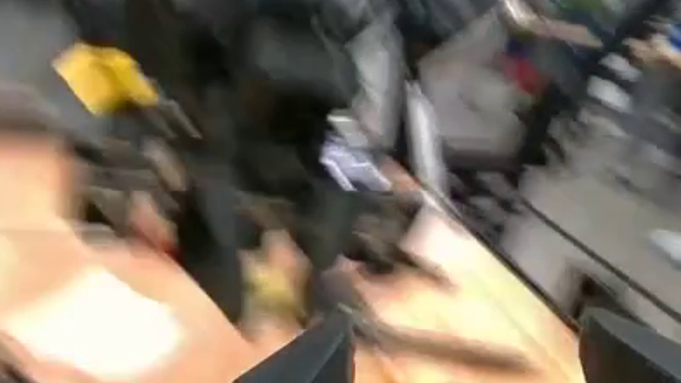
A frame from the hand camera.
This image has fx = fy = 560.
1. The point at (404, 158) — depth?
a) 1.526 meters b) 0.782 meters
b
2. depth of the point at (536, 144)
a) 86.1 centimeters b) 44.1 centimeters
a
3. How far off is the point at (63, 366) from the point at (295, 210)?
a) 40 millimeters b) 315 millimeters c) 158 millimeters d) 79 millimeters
c
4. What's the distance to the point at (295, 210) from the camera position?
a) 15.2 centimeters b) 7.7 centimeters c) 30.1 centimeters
c
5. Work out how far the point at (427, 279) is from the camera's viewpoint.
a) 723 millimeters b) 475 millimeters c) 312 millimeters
b
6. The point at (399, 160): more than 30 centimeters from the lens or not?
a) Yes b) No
a
